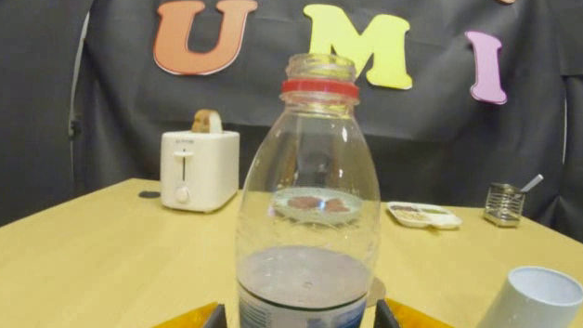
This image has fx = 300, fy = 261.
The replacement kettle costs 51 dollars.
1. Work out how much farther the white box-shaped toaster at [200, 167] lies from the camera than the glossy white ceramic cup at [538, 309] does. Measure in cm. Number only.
39.3
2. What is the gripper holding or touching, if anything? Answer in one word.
Bottle
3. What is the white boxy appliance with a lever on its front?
A toaster
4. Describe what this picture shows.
An open clear plastic bottle stands close to the camera on a light wooden table, with a toaster, a white cup and other items around it and colorful letters on a dark backdrop.
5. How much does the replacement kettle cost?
51 dollars
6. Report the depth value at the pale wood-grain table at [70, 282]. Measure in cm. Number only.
23.2
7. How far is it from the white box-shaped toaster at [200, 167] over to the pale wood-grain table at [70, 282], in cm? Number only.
32.0
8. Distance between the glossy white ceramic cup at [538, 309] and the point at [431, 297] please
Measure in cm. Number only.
16.8
